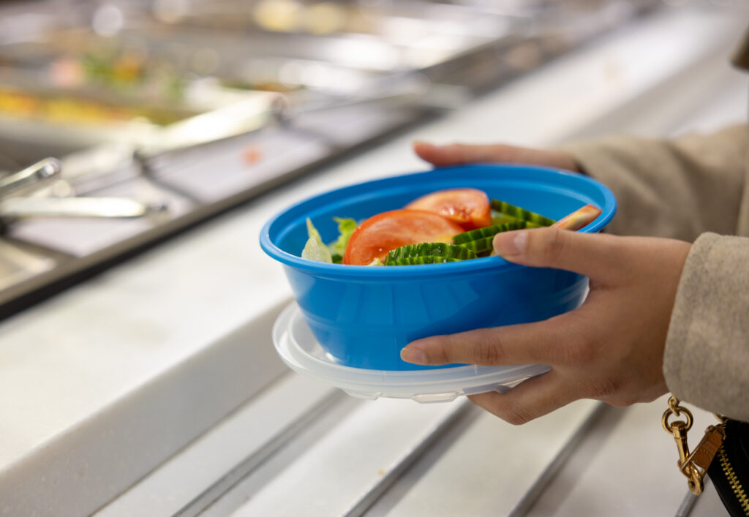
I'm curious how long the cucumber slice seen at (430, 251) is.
45mm.
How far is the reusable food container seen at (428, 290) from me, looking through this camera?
558mm.
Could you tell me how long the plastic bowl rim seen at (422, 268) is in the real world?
173mm.
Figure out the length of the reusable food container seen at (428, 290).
171mm.
